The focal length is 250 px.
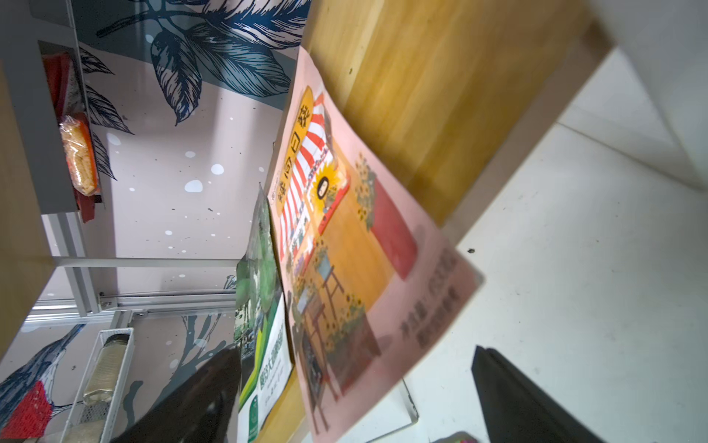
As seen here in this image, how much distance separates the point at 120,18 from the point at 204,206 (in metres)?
0.312

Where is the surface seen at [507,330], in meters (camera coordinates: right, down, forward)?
(0.121, 0.083, 0.197)

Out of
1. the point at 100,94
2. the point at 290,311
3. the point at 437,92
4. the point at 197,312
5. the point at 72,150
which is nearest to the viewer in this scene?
the point at 437,92

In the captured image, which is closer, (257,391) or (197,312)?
(257,391)

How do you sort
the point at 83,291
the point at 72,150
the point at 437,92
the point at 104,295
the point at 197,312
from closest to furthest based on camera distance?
the point at 437,92 < the point at 72,150 < the point at 83,291 < the point at 104,295 < the point at 197,312

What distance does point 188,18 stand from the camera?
352mm

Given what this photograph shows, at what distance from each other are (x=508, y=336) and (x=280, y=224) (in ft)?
0.644

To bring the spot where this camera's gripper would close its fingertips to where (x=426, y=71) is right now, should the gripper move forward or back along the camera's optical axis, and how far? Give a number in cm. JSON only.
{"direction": "back", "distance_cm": 2.2}

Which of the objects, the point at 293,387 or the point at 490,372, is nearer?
the point at 490,372

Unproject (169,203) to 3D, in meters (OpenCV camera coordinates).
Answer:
(-0.388, -0.030, 0.517)

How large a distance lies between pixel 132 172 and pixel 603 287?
2.143ft

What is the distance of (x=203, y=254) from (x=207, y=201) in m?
0.160

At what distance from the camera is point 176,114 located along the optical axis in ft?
1.385

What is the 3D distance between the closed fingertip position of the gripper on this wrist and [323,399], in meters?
0.028

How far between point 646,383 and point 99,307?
0.861m

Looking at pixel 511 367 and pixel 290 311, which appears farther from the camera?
pixel 290 311

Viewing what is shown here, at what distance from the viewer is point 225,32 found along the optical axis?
37.5 cm

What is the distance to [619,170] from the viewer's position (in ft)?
0.502

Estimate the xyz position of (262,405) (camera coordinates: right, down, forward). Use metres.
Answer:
(-0.064, 0.119, 0.170)

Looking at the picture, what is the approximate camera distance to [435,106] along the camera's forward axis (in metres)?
0.070

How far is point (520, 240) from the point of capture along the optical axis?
0.643ft

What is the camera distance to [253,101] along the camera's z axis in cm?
44.5

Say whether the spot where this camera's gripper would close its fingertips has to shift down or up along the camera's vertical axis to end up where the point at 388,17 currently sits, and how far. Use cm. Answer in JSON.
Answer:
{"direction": "up", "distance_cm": 12.0}

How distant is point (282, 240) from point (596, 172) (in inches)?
8.46

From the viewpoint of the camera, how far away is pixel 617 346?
0.146 meters

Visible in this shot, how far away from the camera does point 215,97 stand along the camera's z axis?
42.4cm

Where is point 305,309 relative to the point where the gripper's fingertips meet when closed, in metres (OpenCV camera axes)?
(-0.026, -0.008, 0.032)
